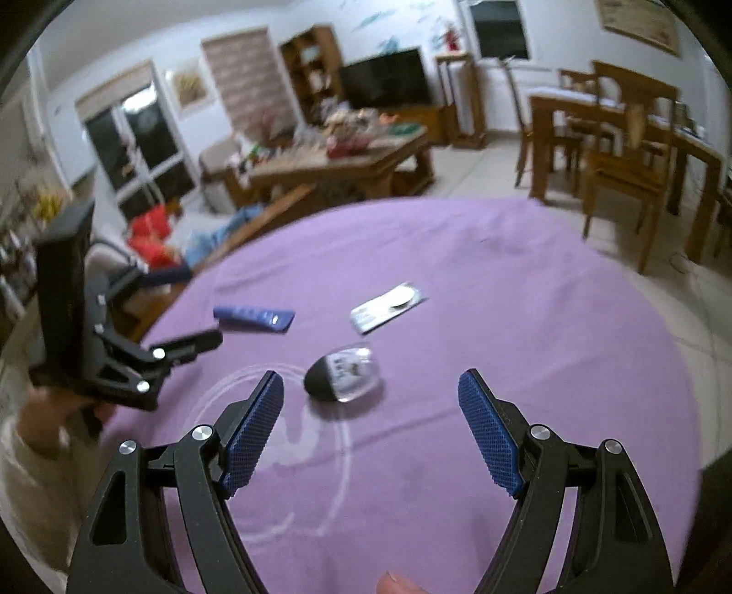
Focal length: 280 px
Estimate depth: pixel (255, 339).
Approximately 24.4 cm.
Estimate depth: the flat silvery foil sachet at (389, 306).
Approximately 22.8 cm.
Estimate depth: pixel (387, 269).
Approximately 26.0 cm.
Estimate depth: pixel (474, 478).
Approximately 12.5 cm.
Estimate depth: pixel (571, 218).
Approximately 141.8 cm.
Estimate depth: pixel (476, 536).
Approximately 10.0 cm.
